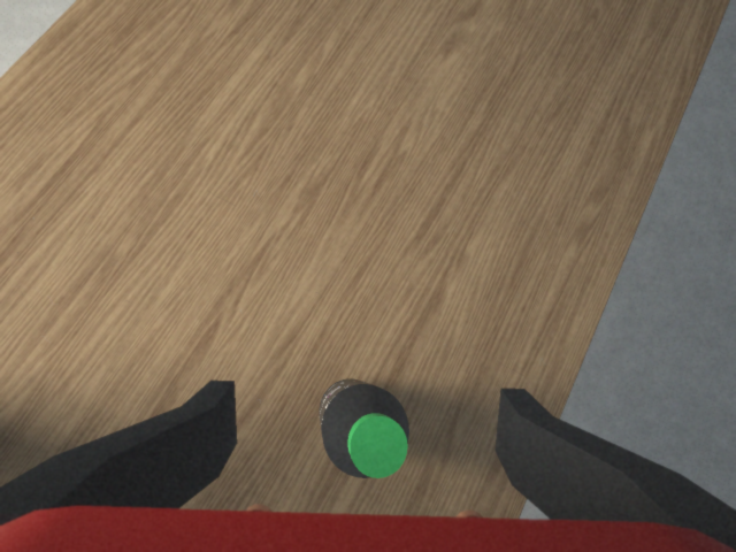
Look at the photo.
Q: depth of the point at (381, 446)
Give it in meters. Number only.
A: 0.211
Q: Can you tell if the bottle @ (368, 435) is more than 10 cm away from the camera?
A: Yes
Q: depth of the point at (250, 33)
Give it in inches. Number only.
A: 17.4
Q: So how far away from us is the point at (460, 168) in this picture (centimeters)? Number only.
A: 44.1
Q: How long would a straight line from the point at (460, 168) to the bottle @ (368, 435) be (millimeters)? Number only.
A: 319
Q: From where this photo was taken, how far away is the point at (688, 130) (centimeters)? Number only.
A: 135.5
